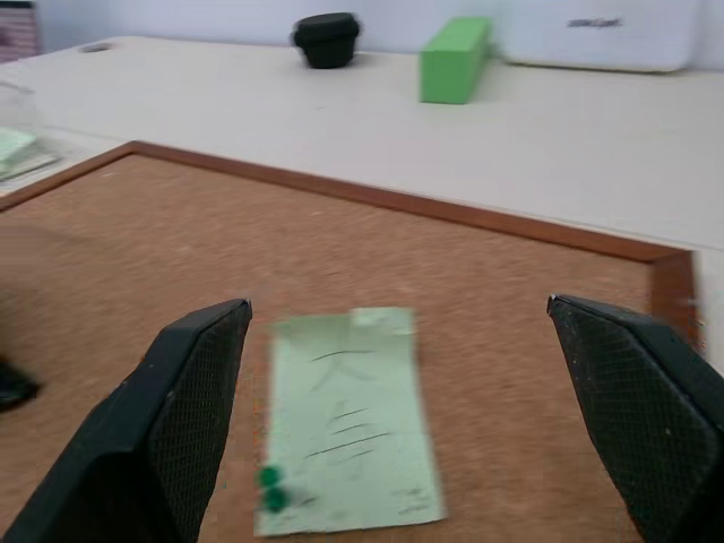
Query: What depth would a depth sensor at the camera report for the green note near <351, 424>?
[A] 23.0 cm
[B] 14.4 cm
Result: B
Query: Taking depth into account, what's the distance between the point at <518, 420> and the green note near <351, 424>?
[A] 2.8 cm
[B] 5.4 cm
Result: B
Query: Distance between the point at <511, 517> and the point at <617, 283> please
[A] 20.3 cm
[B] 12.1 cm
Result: B
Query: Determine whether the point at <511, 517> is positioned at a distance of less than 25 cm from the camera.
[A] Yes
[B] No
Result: A
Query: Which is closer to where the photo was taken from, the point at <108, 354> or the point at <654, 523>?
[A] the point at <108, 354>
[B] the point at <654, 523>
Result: B
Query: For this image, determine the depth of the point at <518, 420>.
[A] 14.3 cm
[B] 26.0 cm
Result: A
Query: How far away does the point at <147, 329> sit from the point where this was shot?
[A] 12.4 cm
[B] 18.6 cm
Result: B
